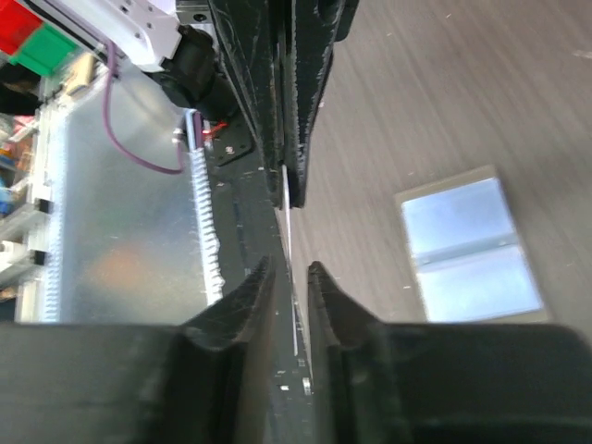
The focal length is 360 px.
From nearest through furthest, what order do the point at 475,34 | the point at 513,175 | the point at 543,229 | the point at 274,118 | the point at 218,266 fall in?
the point at 274,118 → the point at 543,229 → the point at 513,175 → the point at 475,34 → the point at 218,266

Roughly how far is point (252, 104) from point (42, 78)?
1.103 m

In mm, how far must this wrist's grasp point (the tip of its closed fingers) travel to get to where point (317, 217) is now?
300

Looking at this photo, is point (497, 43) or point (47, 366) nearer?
point (47, 366)

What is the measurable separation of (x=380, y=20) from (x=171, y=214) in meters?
0.413

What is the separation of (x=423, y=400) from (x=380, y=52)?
0.507 metres

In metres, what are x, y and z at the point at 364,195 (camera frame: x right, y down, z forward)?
(0.079, -0.031, 0.426)

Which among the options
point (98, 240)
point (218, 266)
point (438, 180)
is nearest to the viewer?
point (438, 180)

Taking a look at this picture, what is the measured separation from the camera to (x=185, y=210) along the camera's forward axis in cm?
55.8

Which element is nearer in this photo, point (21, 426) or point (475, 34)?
point (21, 426)

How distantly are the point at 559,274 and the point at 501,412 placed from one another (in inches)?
14.15

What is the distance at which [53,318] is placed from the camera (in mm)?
644

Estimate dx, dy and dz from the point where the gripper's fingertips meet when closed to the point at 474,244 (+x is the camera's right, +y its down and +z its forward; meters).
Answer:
(0.175, 0.004, 0.200)

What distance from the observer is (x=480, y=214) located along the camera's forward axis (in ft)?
1.162

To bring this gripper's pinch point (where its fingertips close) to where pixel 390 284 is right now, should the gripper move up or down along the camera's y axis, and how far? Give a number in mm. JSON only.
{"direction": "down", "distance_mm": 48}

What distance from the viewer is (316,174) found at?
465 millimetres

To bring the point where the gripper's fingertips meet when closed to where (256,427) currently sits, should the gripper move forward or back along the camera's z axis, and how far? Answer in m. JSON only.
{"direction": "back", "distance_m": 0.067}

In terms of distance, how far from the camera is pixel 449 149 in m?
0.393

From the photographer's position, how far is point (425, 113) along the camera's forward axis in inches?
16.41

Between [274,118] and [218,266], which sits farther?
[218,266]

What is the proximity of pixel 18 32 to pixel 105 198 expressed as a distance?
20.40 inches

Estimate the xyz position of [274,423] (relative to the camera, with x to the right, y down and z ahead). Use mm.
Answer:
(-26, 224, 401)

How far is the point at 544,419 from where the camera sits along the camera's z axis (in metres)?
0.030

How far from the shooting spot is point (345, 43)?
1.640 feet

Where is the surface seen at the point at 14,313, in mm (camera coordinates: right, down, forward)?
(-561, 181, 710)

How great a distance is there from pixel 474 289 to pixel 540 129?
17.4 centimetres

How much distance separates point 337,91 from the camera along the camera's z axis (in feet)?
1.592
